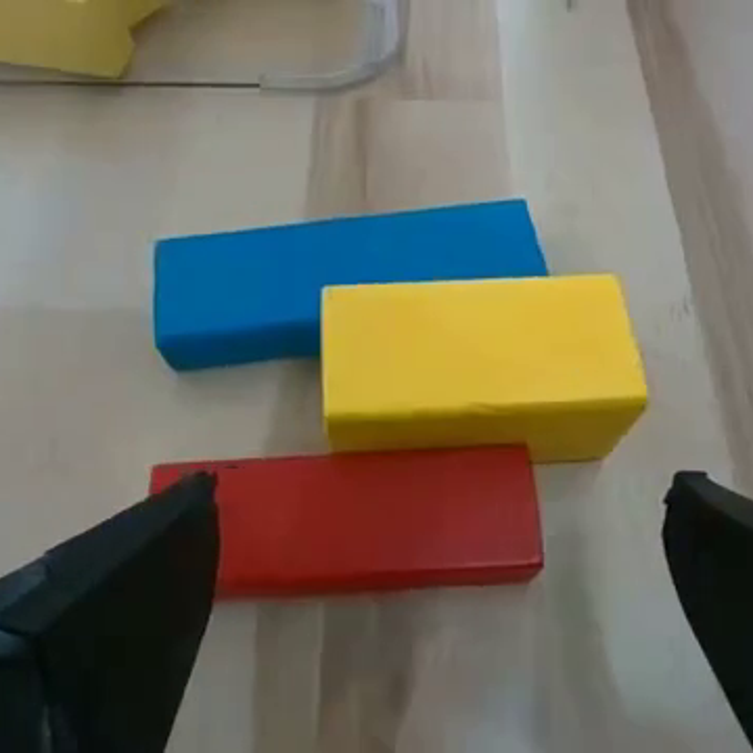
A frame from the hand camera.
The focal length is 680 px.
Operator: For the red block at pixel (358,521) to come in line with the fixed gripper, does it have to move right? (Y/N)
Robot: Y
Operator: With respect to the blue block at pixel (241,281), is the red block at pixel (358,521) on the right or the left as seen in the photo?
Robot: right
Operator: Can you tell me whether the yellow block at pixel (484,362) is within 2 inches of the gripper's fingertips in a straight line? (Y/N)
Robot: Y
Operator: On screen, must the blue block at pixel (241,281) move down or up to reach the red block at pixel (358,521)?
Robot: down
